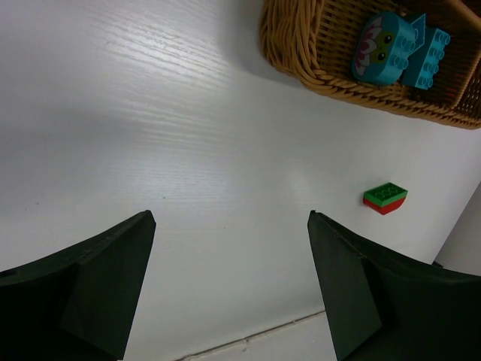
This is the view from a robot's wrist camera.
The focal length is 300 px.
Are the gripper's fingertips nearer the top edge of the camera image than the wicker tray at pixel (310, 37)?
No.
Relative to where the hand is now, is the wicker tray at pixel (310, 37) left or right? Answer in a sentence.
I'd say right.
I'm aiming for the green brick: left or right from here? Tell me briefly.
Right, as far as I can tell.
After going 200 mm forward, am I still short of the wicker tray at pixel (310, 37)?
No
